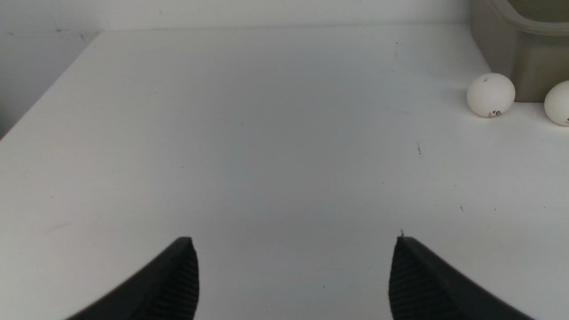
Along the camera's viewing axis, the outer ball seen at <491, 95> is 358 mm out.
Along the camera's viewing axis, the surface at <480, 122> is 377 mm out.
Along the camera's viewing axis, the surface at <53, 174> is 341 mm out.
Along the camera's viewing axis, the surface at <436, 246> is 275 mm out.
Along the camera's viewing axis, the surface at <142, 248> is 281 mm out.
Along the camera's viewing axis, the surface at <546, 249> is 270 mm out.
